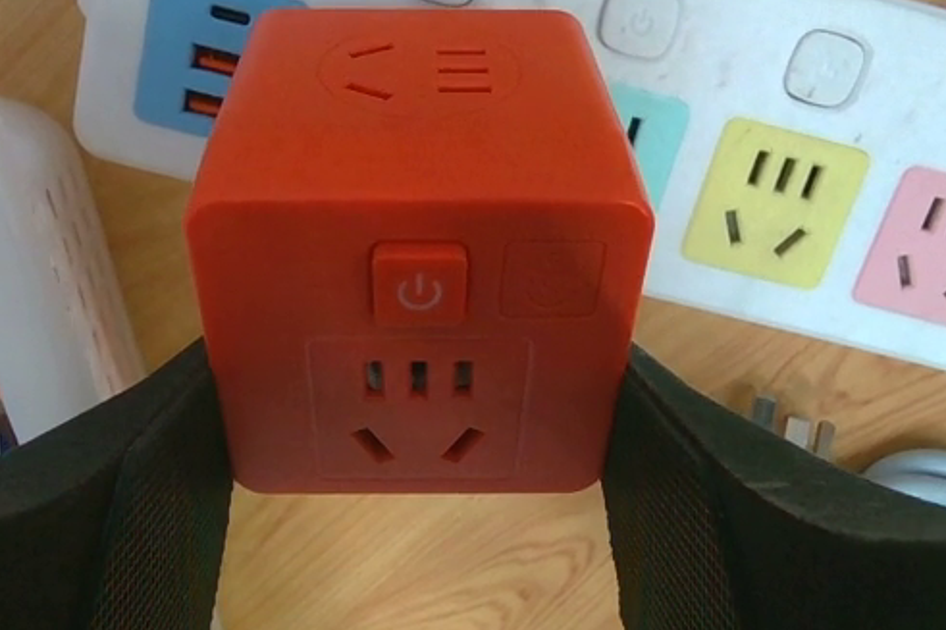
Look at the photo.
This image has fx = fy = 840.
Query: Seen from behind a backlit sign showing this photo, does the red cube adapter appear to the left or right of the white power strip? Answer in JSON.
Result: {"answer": "right"}
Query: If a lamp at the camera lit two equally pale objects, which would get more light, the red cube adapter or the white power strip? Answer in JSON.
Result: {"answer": "the red cube adapter"}
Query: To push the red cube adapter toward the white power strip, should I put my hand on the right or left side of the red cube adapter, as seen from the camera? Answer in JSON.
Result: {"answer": "left"}
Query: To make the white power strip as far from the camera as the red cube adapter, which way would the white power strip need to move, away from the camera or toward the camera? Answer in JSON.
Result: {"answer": "toward the camera"}
